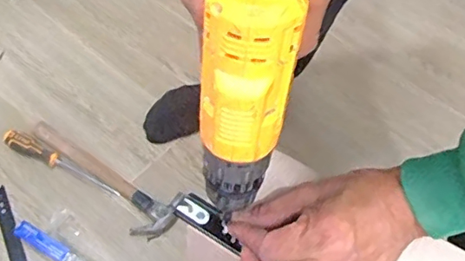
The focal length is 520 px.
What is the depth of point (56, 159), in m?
0.907
